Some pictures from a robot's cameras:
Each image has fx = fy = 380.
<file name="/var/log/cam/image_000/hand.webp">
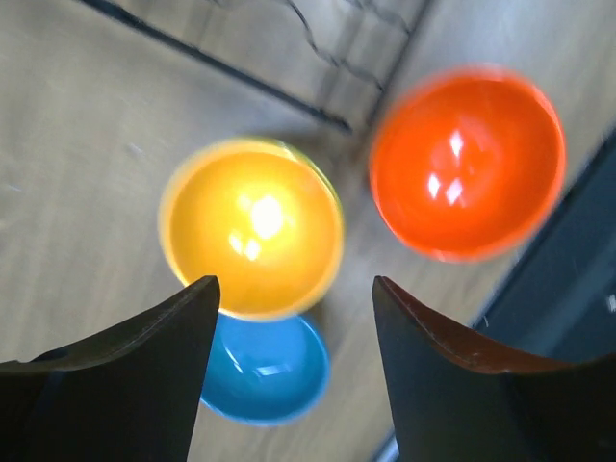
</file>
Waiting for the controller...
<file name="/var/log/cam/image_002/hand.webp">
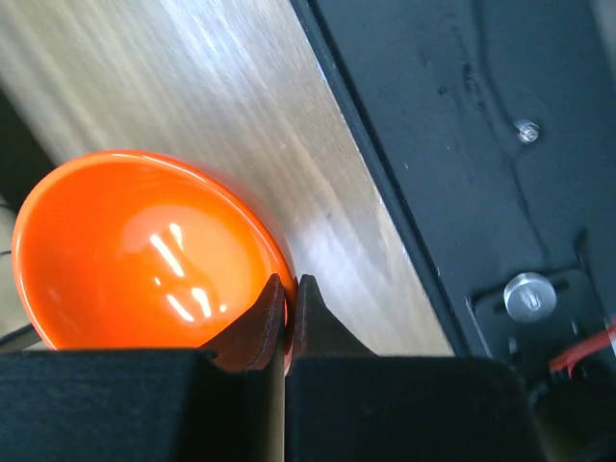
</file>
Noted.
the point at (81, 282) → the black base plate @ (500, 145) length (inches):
8.8
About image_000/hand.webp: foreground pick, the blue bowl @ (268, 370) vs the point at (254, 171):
point at (254, 171)
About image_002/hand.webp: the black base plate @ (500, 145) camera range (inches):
8.4
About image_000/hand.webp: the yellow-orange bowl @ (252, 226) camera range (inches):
10.7
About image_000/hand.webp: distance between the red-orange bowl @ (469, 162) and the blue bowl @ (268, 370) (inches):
9.4
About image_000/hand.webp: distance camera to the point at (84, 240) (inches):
12.4
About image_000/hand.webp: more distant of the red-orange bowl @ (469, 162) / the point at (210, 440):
point at (210, 440)
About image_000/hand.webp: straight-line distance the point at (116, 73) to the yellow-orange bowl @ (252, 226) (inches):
5.9
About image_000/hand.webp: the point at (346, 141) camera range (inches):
10.9
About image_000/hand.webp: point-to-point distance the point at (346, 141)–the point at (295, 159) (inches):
2.9
